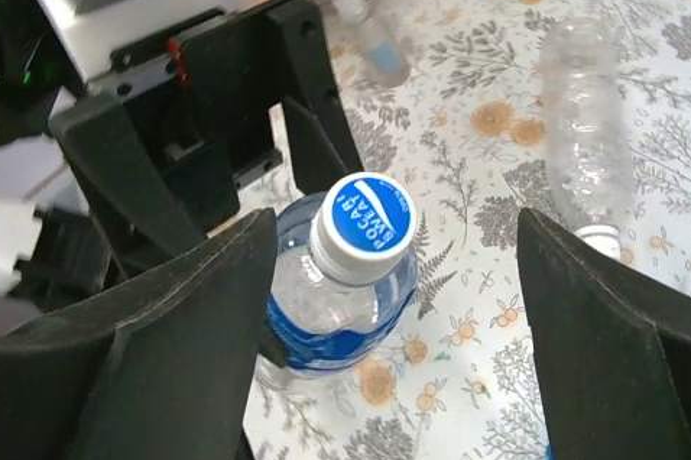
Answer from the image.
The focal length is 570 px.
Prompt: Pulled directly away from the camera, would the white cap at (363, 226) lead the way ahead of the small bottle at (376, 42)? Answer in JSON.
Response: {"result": "no"}

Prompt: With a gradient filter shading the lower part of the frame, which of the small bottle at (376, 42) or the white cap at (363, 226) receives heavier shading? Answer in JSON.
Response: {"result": "the white cap"}

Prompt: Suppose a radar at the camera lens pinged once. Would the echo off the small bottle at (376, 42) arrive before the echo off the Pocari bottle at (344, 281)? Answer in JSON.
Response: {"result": "no"}

